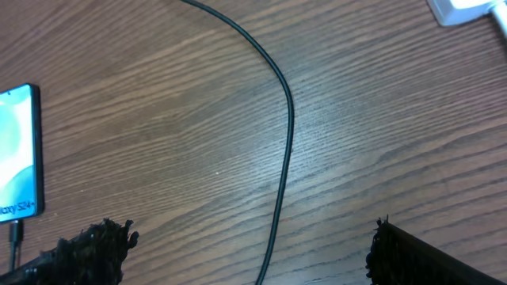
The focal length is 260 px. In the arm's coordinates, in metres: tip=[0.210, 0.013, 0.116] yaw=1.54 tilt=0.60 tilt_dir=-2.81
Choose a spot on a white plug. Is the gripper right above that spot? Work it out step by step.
White plug: pixel (455, 12)
Spot straight below the gripper: (287, 200)
Error right in the picture ≈ 0.126 m
Error up in the picture ≈ 0.139 m
Picture right, in the arm's axes = (cos(yaw), sin(yaw)) = (cos(1.54), sin(1.54)) = (0.031, 1.000)
Picture up, in the arm's axes = (-sin(yaw), cos(yaw)) = (-1.000, 0.031)
Move = error right × picture right + error up × picture up = 0.126 × (0.031, 1.000) + 0.139 × (-1.000, 0.031) = (-0.135, 0.130) m
Goal = tip + move = (0.210, 0.013) + (-0.135, 0.130) = (0.075, 0.143) m
Distance to move = √((-0.135)² + 0.130²) = 0.187 m
Lined up (within 0.02 m)? 0.187 ≥ 0.02, so no
